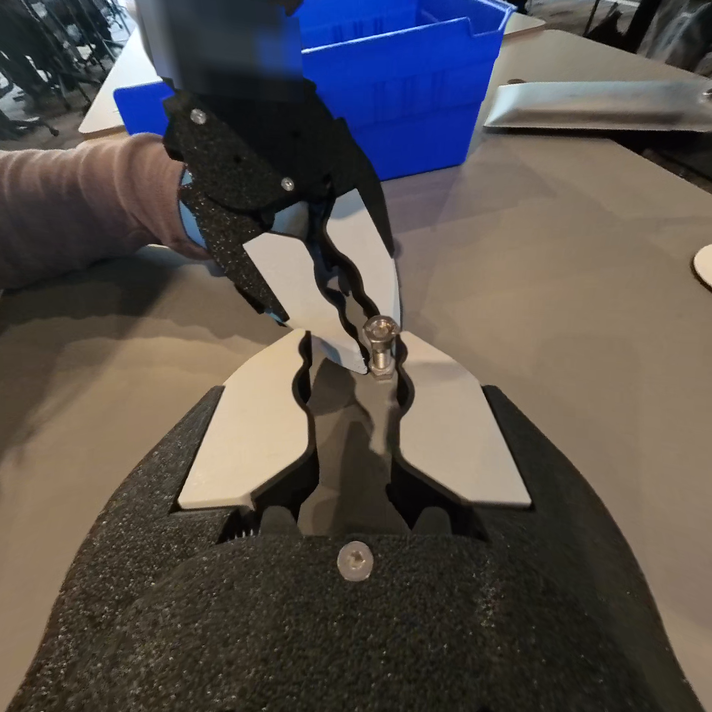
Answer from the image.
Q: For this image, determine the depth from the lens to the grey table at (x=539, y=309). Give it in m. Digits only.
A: 0.194
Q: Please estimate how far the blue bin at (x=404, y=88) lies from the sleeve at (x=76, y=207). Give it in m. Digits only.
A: 0.254
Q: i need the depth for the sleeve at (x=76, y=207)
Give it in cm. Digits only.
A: 20.8
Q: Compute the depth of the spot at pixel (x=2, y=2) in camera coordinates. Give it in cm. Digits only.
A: 241.8
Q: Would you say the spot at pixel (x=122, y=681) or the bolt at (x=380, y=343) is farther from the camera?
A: bolt at (x=380, y=343)
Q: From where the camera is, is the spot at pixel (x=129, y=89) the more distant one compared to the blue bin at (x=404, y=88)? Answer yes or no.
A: no
